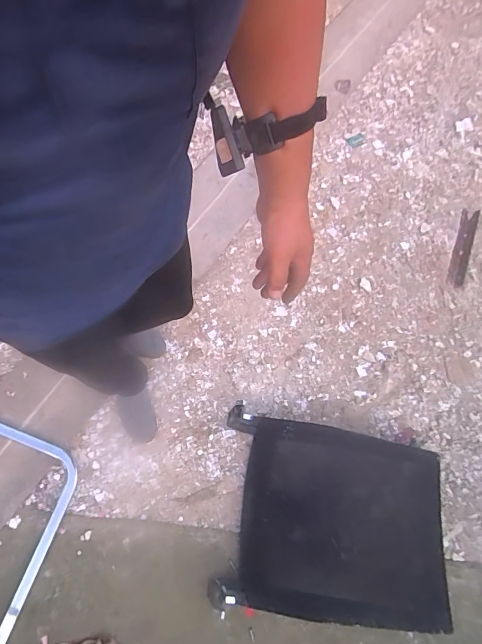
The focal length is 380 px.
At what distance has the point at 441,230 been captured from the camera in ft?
5.042

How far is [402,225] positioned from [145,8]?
59.28 inches

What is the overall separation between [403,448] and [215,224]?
3.068ft

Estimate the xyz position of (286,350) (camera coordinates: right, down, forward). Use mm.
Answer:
(132, 98, 1270)

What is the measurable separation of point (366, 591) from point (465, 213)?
133.9 cm

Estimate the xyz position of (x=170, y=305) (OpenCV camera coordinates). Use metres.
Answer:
(-0.152, -0.031, 0.779)

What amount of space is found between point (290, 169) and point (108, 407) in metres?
0.912

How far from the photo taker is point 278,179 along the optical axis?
44.3cm

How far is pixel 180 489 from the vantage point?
104.5cm

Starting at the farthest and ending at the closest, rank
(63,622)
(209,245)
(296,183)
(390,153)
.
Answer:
1. (390,153)
2. (209,245)
3. (63,622)
4. (296,183)

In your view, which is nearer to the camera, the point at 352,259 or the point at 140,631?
the point at 140,631

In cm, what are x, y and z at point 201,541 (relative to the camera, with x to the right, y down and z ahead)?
(-11.5, 59.8, 100.0)

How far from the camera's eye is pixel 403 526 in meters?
1.074

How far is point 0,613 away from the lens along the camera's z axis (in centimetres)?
84.1

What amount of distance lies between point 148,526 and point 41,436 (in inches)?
15.75

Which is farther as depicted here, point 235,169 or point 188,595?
point 188,595

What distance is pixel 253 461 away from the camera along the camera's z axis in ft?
3.640

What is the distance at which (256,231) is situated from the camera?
55.68 inches

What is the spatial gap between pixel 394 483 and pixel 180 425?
0.626 metres

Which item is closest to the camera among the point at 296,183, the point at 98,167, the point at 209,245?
the point at 98,167

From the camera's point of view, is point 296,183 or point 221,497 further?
point 221,497

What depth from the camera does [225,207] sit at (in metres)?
1.412

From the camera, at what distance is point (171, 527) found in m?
1.003
